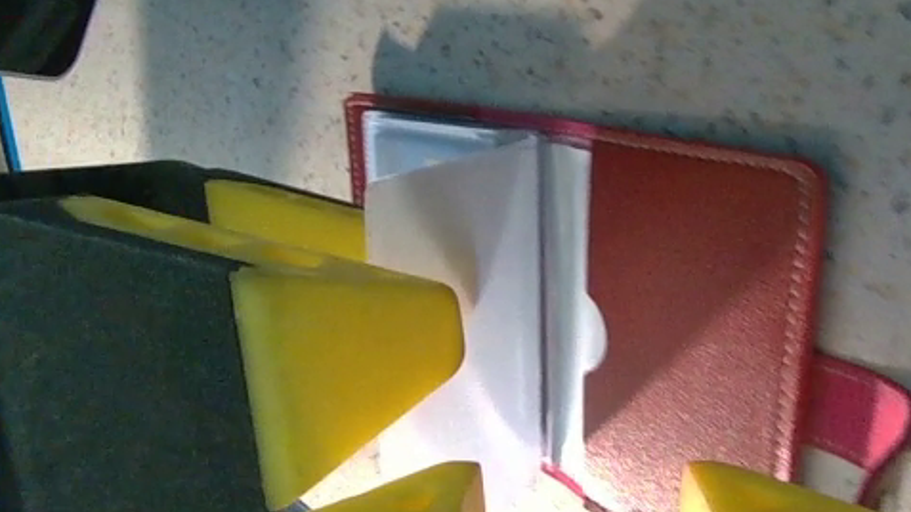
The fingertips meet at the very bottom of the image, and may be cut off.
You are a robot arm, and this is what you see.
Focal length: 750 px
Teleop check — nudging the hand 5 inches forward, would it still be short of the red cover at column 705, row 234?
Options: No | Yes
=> No
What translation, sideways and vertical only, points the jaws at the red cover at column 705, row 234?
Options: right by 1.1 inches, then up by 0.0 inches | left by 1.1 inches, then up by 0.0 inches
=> right by 1.1 inches, then up by 0.0 inches
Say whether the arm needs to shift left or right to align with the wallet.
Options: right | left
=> right
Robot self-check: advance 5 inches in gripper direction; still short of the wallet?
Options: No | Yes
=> No
